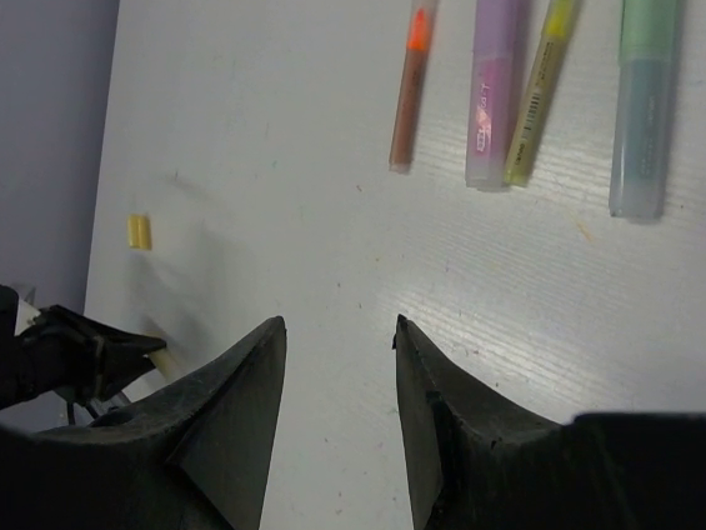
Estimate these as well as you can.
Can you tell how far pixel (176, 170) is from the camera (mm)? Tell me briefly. 552 millimeters, roughly.
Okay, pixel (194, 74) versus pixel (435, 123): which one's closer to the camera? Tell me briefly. Pixel (435, 123), I think.
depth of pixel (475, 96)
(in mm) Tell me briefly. Roughly 285 millimeters from the viewpoint.
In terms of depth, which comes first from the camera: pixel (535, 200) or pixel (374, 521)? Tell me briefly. That's pixel (535, 200).
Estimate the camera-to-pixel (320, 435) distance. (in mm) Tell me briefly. Around 398 millimeters.
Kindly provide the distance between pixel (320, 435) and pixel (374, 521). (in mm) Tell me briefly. Estimated: 77 millimeters.
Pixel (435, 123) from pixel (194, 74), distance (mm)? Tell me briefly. 322 millimeters
